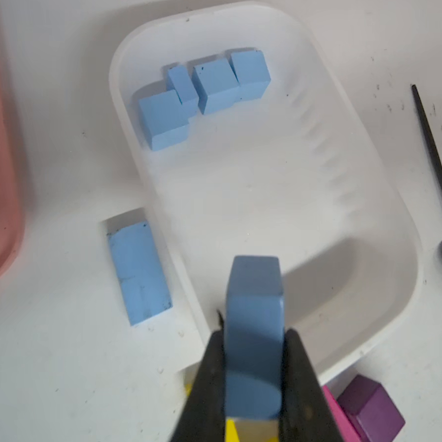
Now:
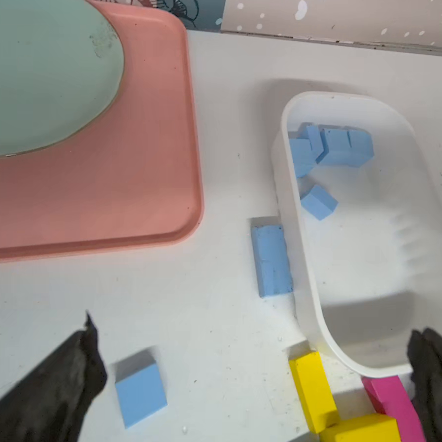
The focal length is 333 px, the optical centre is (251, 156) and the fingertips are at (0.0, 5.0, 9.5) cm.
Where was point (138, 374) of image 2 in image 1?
out of view
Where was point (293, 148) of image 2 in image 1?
[147, 110]
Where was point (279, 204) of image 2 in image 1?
[143, 191]
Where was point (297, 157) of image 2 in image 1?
[157, 122]
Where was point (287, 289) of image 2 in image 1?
[163, 305]
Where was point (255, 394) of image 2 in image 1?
out of view
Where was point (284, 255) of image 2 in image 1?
[155, 260]
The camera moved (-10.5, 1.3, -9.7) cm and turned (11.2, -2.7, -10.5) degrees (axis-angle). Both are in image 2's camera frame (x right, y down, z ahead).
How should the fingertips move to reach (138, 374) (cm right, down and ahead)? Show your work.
Same point in image 1: out of view, so can't triangulate
Depth by eye: about 24.3 cm
Right of the camera: about -8.3 cm
Down from the camera: about 14.9 cm
Offset = (right, down, depth) - fingertips = (-8.3, 14.9, 24.3) - (0.0, 5.0, 9.5) = (-8.3, 9.9, 14.8) cm
Between the fingers? no
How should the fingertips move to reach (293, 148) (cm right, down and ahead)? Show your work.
Same point in image 1: (147, 110)
Lens distortion: small
With the camera's turn undone = (147, 110) rotated by (-11.2, 2.7, 10.5) degrees = (169, 159)
Disparity in x = 169 - 293 = -124 px
Pixels from centre = 169 - 251 = -82 px
Depth = (focal length * move right - pixels from centre * move ahead) / disparity = (333 * (-10.5) - (-82) * (-9.7)) / (-124) = (-3496.5 - 795.4) / (-124) = -4291.9 / (-124) = 34.6 cm
Right of the camera = (x - centre x) * depth / focal length = (293 - 251) * 34.6 / 333 = 4.4 cm
Down from the camera = (y - centre y) * depth / focal length = (148 - 156) * 34.6 / 333 = -0.8 cm
Offset = (right, down, depth) - fingertips = (4.4, -0.8, 34.6) - (0.0, 5.0, 9.5) = (4.4, -5.8, 25.1) cm
Between the fingers? no
